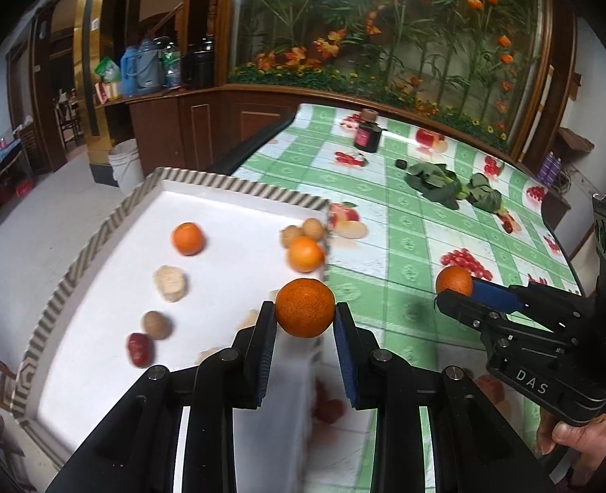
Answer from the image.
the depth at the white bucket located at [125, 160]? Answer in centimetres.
131.2 cm
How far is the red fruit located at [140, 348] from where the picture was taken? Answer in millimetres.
138 mm
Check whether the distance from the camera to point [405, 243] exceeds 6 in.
yep
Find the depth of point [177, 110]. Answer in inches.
42.0 in
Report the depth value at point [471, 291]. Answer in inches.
6.0 in
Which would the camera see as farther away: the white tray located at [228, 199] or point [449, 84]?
point [449, 84]
